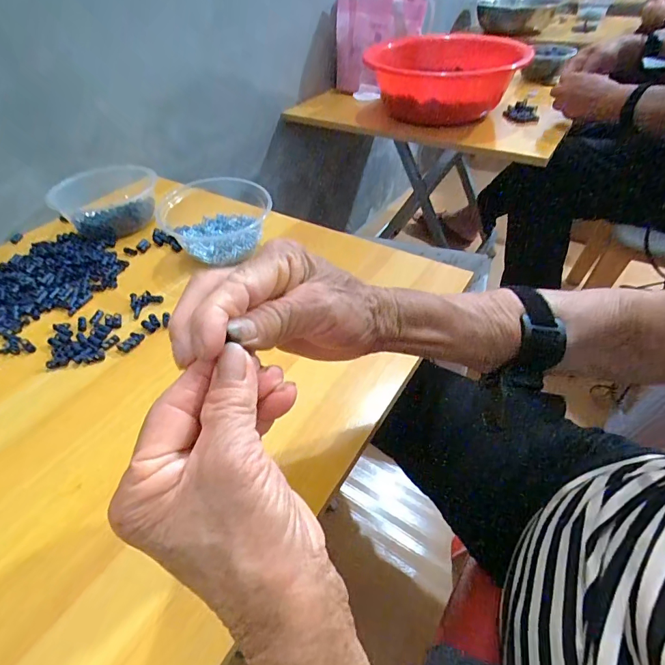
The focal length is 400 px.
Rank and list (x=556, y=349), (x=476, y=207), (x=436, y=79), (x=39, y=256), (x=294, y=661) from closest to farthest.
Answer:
(x=294, y=661) < (x=556, y=349) < (x=39, y=256) < (x=436, y=79) < (x=476, y=207)

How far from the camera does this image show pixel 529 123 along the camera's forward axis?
827 mm

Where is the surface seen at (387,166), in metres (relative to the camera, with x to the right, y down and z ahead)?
(0.183, -0.551, 1.321)

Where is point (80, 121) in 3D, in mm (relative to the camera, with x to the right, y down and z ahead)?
(-400, -335, 629)

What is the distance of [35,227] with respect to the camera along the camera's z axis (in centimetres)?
58.0

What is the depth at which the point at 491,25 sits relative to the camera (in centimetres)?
155.3

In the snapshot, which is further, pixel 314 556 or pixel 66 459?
pixel 66 459

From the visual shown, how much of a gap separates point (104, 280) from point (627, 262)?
936mm

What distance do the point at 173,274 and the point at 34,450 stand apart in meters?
0.246

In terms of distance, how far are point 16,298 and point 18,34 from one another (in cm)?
37.3

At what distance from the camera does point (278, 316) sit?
8.12 inches

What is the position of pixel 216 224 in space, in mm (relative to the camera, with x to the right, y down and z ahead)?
(-160, -148, 545)

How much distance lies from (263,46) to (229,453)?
1076 millimetres

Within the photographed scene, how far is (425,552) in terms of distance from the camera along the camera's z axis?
0.719 m

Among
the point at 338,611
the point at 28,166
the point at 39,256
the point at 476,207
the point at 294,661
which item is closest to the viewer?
the point at 294,661

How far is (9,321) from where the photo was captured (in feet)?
1.438

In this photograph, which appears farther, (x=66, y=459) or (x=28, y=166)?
(x=28, y=166)

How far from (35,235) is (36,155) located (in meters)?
0.121

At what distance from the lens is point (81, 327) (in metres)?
0.430

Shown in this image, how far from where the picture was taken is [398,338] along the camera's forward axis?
266 millimetres

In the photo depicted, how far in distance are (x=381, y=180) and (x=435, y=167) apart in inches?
14.94

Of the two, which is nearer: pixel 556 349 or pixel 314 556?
pixel 314 556

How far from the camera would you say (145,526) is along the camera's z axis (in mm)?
153
